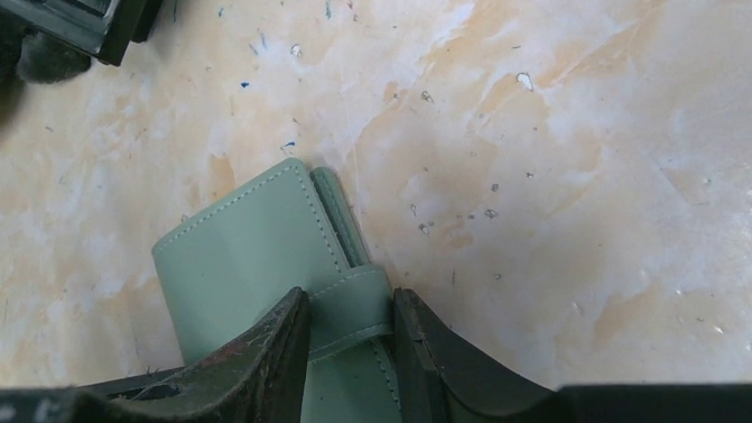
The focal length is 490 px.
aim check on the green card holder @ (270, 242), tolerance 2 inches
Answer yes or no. yes
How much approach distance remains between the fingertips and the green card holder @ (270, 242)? 0.8 inches
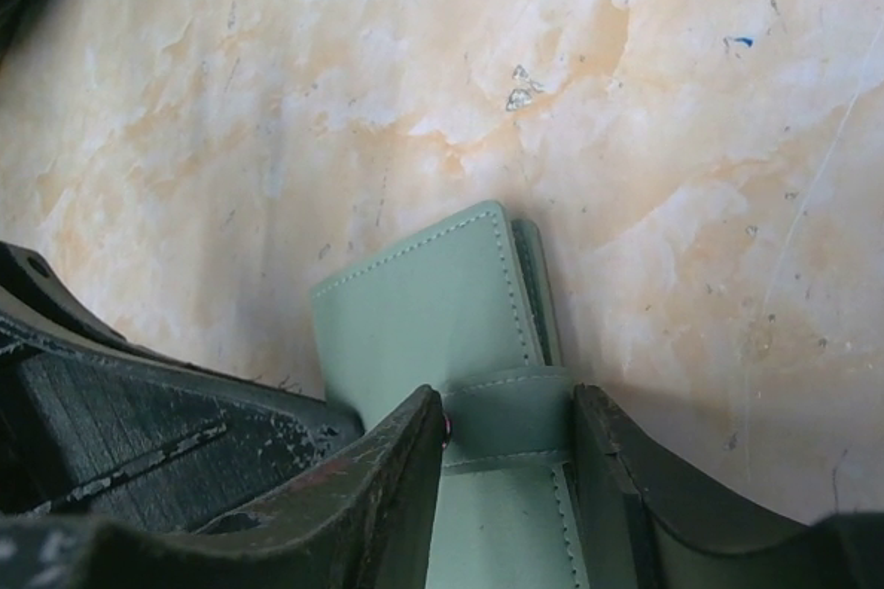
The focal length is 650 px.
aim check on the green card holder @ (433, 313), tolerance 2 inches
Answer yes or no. yes
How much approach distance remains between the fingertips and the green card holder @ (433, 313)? 0.9 inches
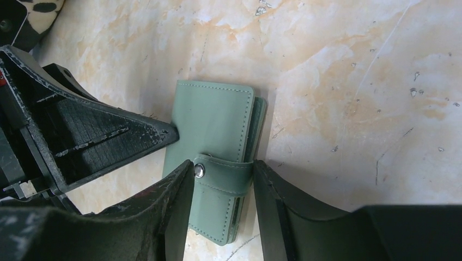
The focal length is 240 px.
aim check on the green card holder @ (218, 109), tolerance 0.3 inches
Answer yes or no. no
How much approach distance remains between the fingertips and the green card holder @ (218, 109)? 1.3 inches
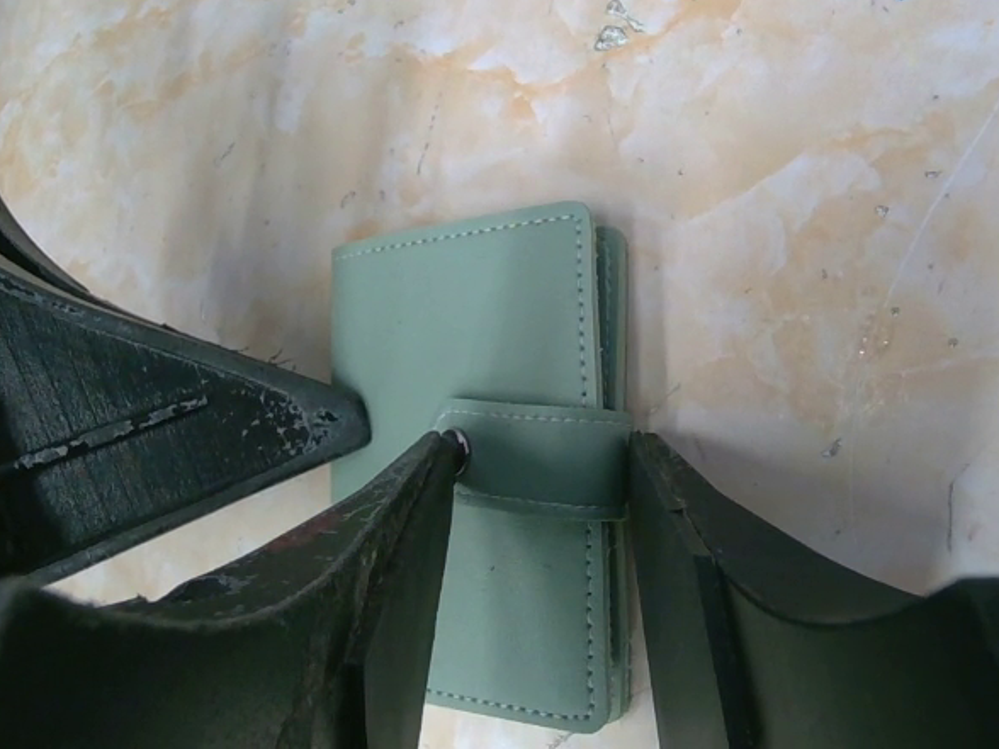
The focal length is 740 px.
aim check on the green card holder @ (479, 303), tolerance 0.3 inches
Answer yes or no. no
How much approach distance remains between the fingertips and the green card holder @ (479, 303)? 1.1 inches
